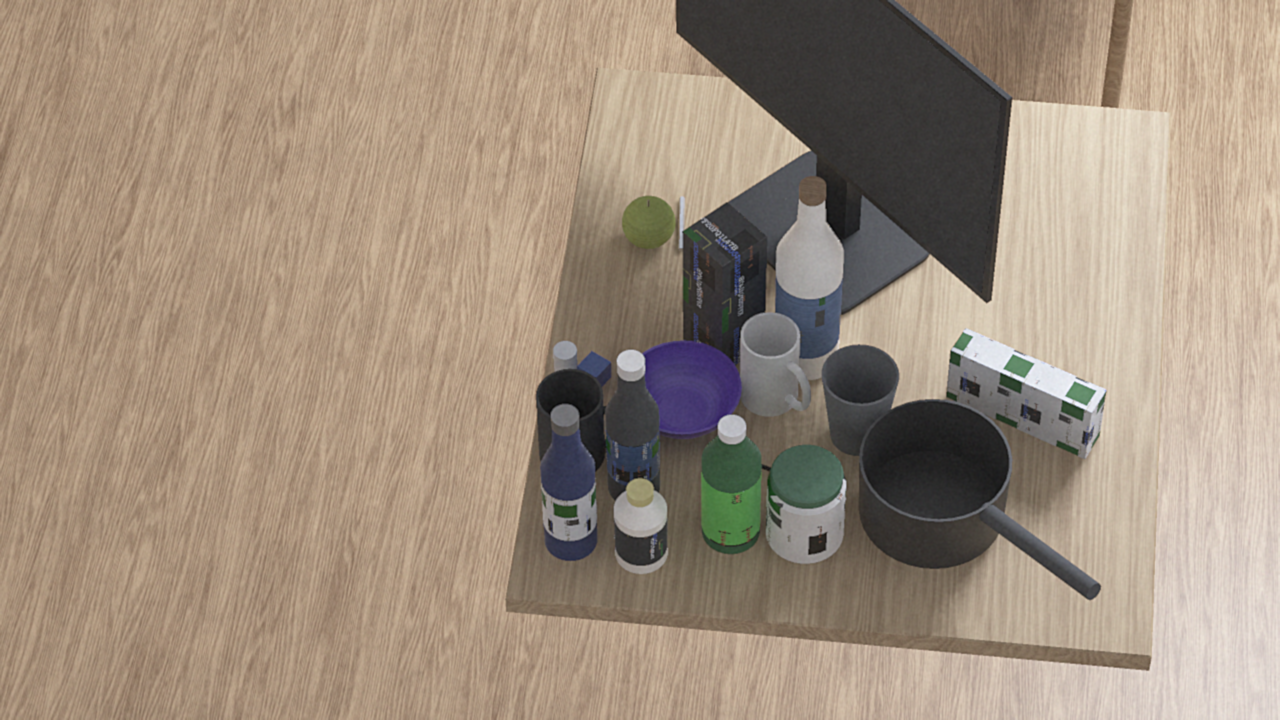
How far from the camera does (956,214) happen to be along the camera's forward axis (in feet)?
12.928

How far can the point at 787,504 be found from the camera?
3.858m

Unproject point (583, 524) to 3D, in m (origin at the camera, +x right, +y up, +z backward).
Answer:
(-0.063, -0.182, -3.893)

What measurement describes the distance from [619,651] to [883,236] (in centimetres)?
95.8

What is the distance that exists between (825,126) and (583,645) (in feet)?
3.692

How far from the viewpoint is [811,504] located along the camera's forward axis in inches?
151.37

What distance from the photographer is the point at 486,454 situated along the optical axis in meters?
5.142

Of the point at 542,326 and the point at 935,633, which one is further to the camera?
the point at 542,326

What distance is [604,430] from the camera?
3999mm

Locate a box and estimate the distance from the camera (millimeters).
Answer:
(722,279), 3963 millimeters

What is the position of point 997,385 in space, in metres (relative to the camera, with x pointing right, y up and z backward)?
(0.408, -0.029, -4.007)

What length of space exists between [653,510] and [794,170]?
23.78 inches

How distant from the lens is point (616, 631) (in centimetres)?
494.6

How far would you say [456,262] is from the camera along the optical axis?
536.9 centimetres

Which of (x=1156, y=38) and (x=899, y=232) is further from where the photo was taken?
(x=1156, y=38)

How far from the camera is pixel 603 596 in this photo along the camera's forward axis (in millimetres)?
3911

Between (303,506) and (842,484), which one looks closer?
(842,484)

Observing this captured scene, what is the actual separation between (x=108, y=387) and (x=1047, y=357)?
1691 millimetres
